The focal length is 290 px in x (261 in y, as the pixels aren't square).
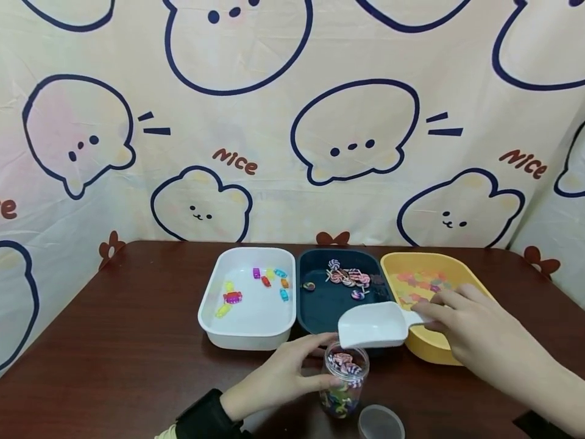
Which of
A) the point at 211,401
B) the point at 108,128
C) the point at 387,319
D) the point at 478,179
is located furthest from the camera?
the point at 478,179

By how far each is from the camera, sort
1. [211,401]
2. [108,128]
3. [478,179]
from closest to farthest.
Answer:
[211,401], [108,128], [478,179]

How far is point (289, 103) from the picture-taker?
63.2 centimetres

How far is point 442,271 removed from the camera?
0.647 meters

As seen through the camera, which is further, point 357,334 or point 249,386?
point 357,334

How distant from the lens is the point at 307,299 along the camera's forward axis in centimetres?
60.1

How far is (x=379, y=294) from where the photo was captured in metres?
0.599

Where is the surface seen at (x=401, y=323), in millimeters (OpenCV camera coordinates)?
(124, 132, 347)

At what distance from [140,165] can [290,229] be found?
41.5 centimetres

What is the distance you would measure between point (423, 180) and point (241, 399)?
620 mm

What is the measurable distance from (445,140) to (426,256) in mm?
284

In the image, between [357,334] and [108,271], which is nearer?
[357,334]

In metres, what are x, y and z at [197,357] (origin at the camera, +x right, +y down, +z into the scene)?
(-0.162, 0.258, 0.478)

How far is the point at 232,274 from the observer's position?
652 millimetres

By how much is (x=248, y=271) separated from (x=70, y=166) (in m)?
0.445

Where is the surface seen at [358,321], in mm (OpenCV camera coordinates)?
(81, 141, 374)

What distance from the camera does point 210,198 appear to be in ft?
2.351

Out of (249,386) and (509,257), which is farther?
(509,257)

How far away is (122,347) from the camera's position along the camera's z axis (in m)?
0.478

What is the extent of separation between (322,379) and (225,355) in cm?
21.1

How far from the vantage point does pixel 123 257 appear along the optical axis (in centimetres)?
71.0

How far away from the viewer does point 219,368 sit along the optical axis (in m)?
0.463

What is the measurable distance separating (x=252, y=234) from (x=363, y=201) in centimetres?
30.0
